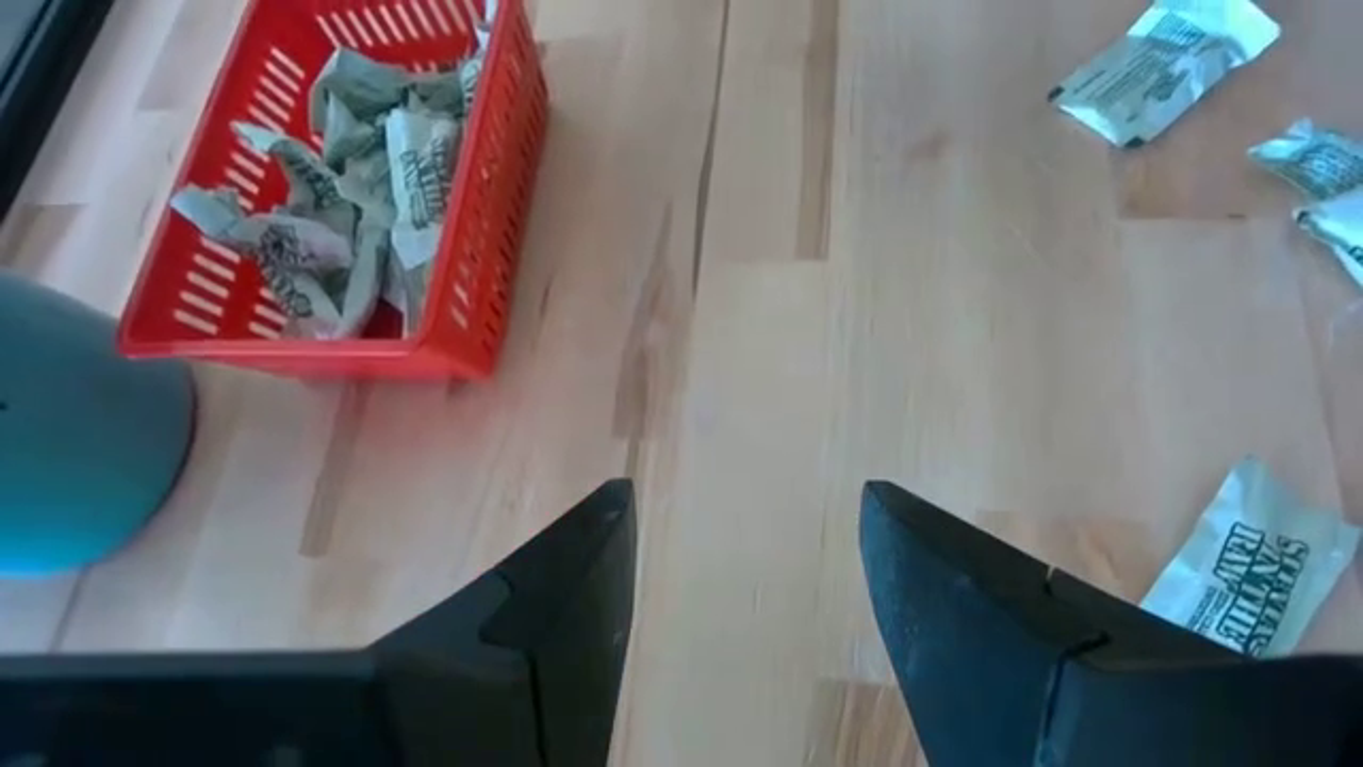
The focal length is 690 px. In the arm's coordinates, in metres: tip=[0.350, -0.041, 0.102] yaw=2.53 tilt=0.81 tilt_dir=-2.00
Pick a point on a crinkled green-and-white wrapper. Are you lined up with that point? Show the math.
Crinkled green-and-white wrapper: pixel (1242, 586)
Where the gripper would land, going straight down: (788, 600)
Offset right in the picture ≈ 0.110 m
Offset up in the picture ≈ -0.001 m
Picture right, in the arm's axes = (cos(yaw), sin(yaw)) = (cos(2.53), sin(2.53)) = (-0.819, 0.574)
Picture up, in the arm's axes = (-sin(yaw), cos(yaw)) = (-0.574, -0.819)
Move = offset right × picture right + offset up × picture up = 0.110 × (-0.819, 0.574) + (-0.001) × (-0.574, -0.819) = (-0.090, 0.064) m
Target = tip + move = (0.350, -0.041) + (-0.090, 0.064) = (0.260, 0.023) m
Length of the move = √((-0.090)² + 0.064²) = 0.110 m
Lined up (within 0.02 m)? 0.110 ≥ 0.02, so no
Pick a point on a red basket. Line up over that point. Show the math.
Red basket: pixel (201, 312)
Where the gripper would land, going straight down: (788, 600)
Offset right in the picture ≈ -0.189 m
Offset up in the picture ≈ 0.094 m
Picture right, in the arm's axes = (cos(yaw), sin(yaw)) = (cos(2.53), sin(2.53)) = (-0.819, 0.574)
Picture up, in the arm's axes = (-sin(yaw), cos(yaw)) = (-0.574, -0.819)
Move = offset right × picture right + offset up × picture up = -0.189 × (-0.819, 0.574) + 0.094 × (-0.574, -0.819) = (0.101, -0.185) m
Target = tip + move = (0.350, -0.041) + (0.101, -0.185) = (0.451, -0.226) m
Length of the move = √(0.101² + (-0.185)²) = 0.211 m
Lined up already (within 0.02 m)? 0.211 ≥ 0.02, so no
